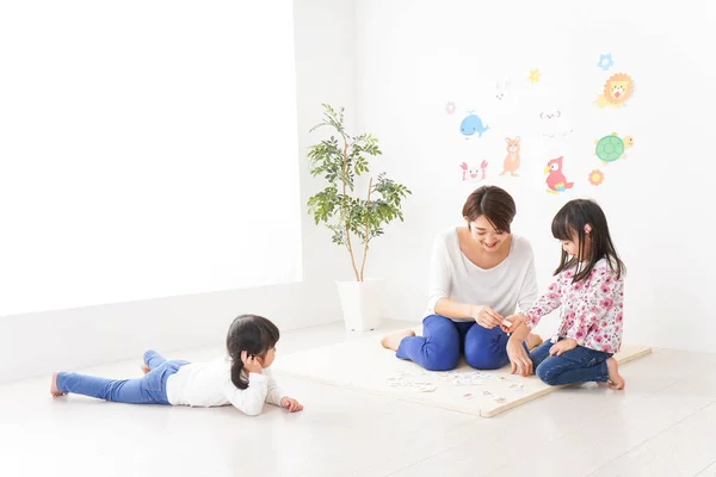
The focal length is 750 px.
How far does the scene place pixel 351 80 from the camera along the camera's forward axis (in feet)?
16.1

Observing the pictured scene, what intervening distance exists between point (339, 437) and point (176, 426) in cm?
57

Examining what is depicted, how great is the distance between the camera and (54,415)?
266 centimetres

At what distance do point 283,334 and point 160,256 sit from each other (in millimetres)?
827

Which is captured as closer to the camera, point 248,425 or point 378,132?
point 248,425

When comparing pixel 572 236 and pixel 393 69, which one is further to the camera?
pixel 393 69

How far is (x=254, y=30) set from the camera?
4594mm

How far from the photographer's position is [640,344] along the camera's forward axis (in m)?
3.71

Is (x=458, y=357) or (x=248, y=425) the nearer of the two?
(x=248, y=425)

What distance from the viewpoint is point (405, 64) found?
4.64 m

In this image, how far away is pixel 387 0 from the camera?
185 inches

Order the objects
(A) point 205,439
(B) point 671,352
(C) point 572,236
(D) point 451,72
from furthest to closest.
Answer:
(D) point 451,72 → (B) point 671,352 → (C) point 572,236 → (A) point 205,439

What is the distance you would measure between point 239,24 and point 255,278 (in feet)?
5.15

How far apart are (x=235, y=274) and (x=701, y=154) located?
2.70 m

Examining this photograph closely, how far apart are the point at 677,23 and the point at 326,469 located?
2.70 metres

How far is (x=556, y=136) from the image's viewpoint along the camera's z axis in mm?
3914

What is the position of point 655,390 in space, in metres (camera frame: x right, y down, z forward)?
(1.10, 0.56, 2.77)

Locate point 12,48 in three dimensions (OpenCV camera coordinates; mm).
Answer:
(-1681, -926, 3637)

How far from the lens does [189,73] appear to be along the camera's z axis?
4.36 m

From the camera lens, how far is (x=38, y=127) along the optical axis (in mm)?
3723

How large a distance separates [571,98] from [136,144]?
7.66 ft

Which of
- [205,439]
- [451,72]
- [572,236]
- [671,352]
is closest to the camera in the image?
[205,439]

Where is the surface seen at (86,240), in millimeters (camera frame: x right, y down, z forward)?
(-1416, 9, 3898)
